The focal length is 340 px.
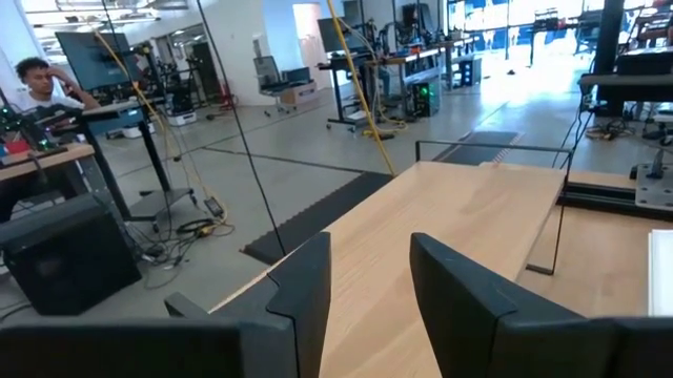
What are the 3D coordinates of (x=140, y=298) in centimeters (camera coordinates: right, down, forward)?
(-115.1, 61.7, 195.3)

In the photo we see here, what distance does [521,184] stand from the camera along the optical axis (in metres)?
0.404

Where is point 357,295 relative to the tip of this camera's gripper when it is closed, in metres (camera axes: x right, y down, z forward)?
(0.004, 0.064, 0.162)

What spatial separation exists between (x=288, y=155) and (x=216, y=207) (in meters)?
1.264

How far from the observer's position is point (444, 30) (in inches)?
185.40

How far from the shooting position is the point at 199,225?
2.646m

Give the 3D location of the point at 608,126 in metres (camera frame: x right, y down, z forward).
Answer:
(2.539, -0.622, 3.177)

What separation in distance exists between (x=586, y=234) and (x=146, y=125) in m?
3.152

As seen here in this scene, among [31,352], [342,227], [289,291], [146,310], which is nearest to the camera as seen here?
[31,352]

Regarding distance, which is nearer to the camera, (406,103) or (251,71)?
(406,103)

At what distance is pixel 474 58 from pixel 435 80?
0.800m

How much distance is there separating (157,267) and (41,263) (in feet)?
2.005

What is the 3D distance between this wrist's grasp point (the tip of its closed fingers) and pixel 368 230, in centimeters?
25.3

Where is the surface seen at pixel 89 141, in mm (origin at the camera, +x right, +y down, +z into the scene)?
(-1859, -381, 2511)

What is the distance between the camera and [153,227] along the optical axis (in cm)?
274.7

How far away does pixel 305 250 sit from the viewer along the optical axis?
0.303 feet

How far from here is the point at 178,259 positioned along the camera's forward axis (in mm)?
2282

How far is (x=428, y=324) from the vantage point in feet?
0.295

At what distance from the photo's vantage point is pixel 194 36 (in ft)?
16.990

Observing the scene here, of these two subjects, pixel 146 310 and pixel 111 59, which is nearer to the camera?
pixel 146 310

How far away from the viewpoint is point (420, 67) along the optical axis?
15.540 feet

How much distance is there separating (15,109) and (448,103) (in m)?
4.524

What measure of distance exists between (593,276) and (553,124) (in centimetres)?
351.4

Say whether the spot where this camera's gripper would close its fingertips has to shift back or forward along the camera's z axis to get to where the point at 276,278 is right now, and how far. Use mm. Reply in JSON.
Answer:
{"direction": "back", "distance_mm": 35}

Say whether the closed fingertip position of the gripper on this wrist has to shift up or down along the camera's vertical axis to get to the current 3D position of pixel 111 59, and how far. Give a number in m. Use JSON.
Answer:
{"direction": "up", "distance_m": 0.981}

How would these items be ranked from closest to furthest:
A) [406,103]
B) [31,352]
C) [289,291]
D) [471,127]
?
[31,352], [289,291], [471,127], [406,103]

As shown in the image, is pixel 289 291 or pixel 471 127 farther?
pixel 471 127
